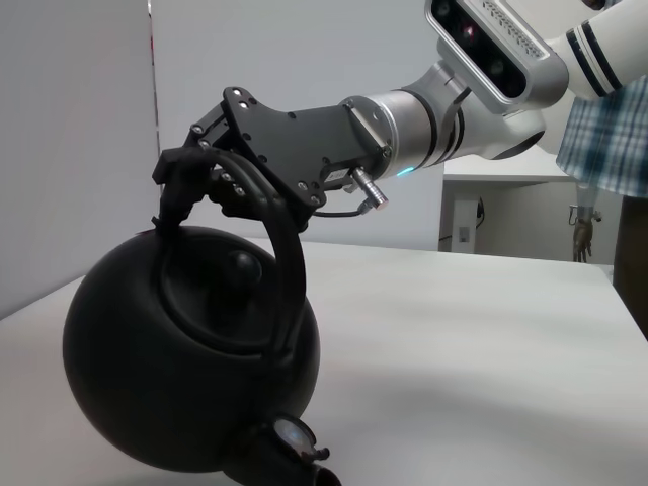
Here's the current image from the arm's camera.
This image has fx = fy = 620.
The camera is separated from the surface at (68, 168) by 68.1 cm.
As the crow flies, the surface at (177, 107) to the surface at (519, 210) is 194.6 cm.
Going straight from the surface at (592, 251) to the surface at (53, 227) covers 238.6 cm.
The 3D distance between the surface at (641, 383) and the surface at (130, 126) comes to 63.3 cm.
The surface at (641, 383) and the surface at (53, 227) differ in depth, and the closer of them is the surface at (641, 383).
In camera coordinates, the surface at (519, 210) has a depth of 250.9 cm.
